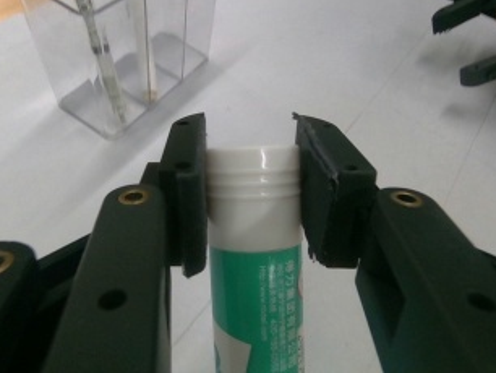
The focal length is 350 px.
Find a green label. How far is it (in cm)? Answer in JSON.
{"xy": [256, 278], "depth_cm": 10.0}
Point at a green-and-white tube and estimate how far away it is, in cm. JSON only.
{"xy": [253, 188], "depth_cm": 9.9}
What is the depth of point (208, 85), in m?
0.304
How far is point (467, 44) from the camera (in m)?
0.397
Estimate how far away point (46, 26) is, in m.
0.199
